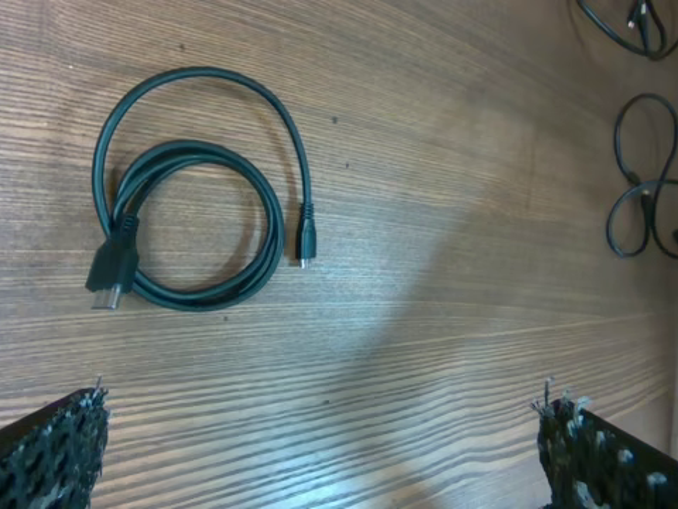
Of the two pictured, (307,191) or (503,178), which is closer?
(307,191)

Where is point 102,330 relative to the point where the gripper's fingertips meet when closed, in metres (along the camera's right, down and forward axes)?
(-0.127, 0.008, 0.153)

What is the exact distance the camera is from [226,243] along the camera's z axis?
0.946 feet

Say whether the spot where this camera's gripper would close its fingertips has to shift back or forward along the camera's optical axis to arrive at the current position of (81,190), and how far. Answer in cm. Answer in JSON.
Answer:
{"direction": "forward", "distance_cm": 14.3}

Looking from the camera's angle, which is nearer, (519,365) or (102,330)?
(102,330)

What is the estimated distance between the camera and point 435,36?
15.42 inches

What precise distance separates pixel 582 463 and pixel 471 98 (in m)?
0.393

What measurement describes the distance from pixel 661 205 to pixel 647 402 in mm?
302

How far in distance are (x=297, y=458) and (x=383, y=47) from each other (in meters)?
0.316

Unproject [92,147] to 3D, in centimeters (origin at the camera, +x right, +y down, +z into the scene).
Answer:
(-13.2, -5.7, 24.0)

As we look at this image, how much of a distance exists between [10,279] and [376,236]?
0.240 m

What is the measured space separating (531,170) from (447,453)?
11.74 inches

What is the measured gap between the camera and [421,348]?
1.310 feet

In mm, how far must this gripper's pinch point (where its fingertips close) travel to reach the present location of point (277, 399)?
234

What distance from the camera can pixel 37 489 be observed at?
74 mm

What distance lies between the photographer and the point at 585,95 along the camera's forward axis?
0.545 meters

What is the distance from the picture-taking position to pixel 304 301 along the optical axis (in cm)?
32.5

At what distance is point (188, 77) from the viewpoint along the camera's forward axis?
27.0 cm

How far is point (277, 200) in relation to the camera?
29.3cm

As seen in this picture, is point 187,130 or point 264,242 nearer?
point 187,130

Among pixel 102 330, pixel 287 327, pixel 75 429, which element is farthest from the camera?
pixel 287 327

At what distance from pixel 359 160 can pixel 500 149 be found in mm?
180

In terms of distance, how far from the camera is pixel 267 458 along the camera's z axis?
0.313 m

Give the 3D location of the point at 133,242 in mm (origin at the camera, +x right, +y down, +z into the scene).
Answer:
(-104, -6, 230)

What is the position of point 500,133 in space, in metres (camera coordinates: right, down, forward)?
(0.158, -0.118, 0.451)

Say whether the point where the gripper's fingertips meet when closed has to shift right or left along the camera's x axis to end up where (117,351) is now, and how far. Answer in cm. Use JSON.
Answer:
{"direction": "left", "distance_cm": 12.1}

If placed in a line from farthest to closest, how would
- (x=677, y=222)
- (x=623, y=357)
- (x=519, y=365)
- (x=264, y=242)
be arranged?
(x=677, y=222) → (x=623, y=357) → (x=519, y=365) → (x=264, y=242)
